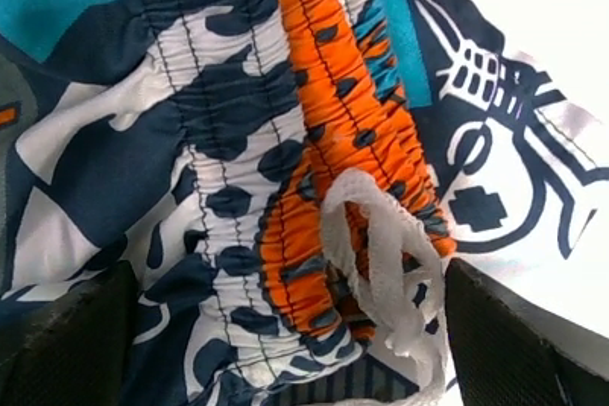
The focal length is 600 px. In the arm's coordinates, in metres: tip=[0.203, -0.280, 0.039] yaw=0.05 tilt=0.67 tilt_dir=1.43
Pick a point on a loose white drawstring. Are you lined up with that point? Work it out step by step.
Loose white drawstring: at (380, 294)
Where the gripper would land if lowered vertically: (287, 276)
Gap right in the picture ≈ 0.021 m
Gap up in the picture ≈ -0.002 m
Picture right, in the arm's axes = (cos(yaw), sin(yaw)) = (cos(0.05), sin(0.05)) = (0.999, 0.050)
Picture up, in the arm's axes = (-sin(yaw), cos(yaw)) = (-0.050, 0.999)
Move = gap right * picture right + gap up * picture up = 0.021 * (0.999, 0.050) + (-0.002) * (-0.050, 0.999) = (0.021, -0.001) m
Target = tip + move = (0.203, -0.280) + (0.021, -0.001) = (0.224, -0.281) m
Length of the move = sqrt(0.021^2 + (-0.001)^2) = 0.021 m
Lined up (within 0.02 m)? 0.021 >= 0.02, so no
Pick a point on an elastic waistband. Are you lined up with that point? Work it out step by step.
Elastic waistband: at (313, 95)
Where the gripper would land if lowered vertically: (287, 276)
Gap right in the picture ≈ 0.005 m
Gap up in the picture ≈ 0.045 m
Picture right, in the arm's axes = (cos(yaw), sin(yaw)) = (cos(0.05), sin(0.05)) = (0.999, 0.050)
Picture up, in the arm's axes = (-sin(yaw), cos(yaw)) = (-0.050, 0.999)
Move = gap right * picture right + gap up * picture up = 0.005 * (0.999, 0.050) + 0.045 * (-0.050, 0.999) = (0.003, 0.045) m
Target = tip + move = (0.203, -0.280) + (0.003, 0.045) = (0.206, -0.235) m
Length of the move = sqrt(0.003^2 + 0.045^2) = 0.045 m
Lined up (within 0.02 m)? 0.045 >= 0.02, so no
